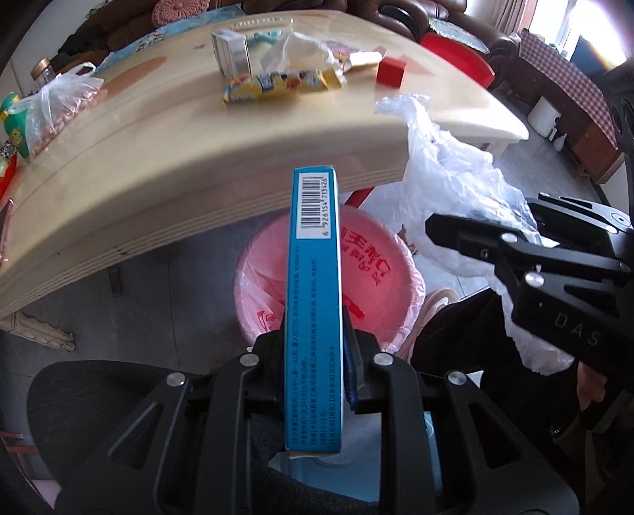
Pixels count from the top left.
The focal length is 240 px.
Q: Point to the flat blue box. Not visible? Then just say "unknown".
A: (315, 277)
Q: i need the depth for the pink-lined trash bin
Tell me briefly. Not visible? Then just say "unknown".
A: About 435 millimeters from the camera.
